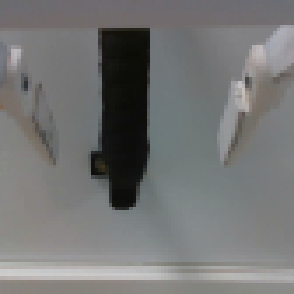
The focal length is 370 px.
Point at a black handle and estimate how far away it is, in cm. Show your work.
Pixel: (124, 110)
Endpoints: (103, 119), (145, 119)
Size in pixels = 145 - 103 = 42 px
Physical size ≈ 2.5 cm
Distance from the camera = focal length * physical size / size in pixels = 370 * 2.5 / 42 = 22.0 cm
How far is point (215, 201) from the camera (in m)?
0.320
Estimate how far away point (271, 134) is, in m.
0.302
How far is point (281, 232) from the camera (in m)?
0.332
